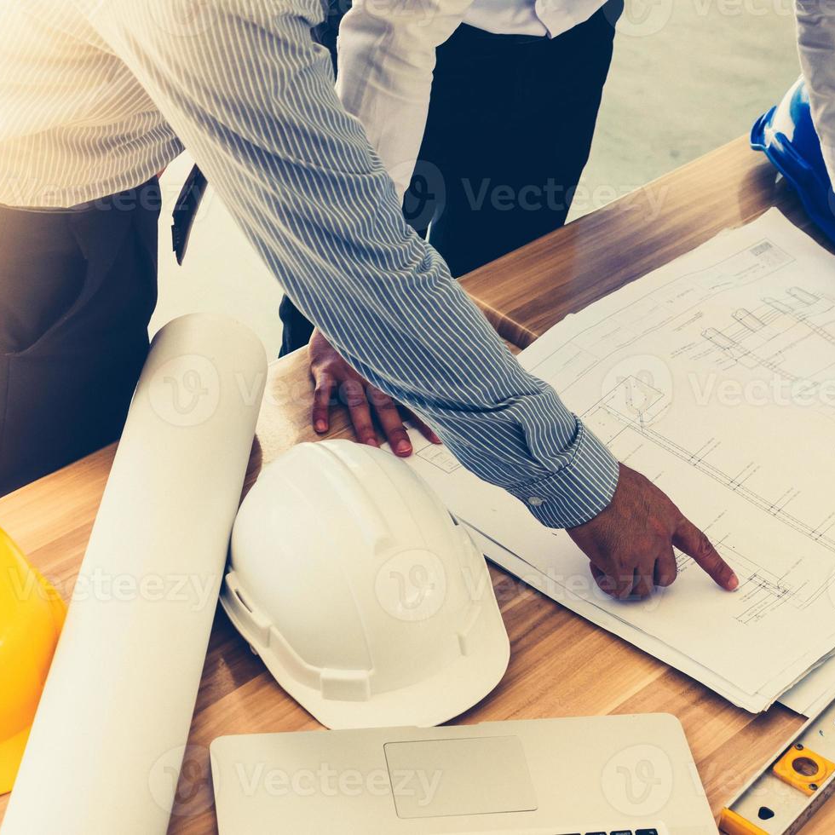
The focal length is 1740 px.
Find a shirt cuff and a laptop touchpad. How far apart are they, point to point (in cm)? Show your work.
Shirt cuff: pixel (573, 485), depth ≈ 147.9 cm
Laptop touchpad: pixel (459, 776), depth ≈ 136.6 cm
Offset in the image plane ≈ 24.4 cm
Depth offset = 147.9 − 136.6 = 11.3 cm
Total distance = √(offset in the image plane² + depth offset²) = √(24.4² + 11.3²) = 26.9 cm
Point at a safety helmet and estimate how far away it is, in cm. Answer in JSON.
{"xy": [362, 591], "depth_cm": 138.1}
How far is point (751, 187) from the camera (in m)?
2.031
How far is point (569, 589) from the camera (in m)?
1.532
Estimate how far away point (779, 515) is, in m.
1.590
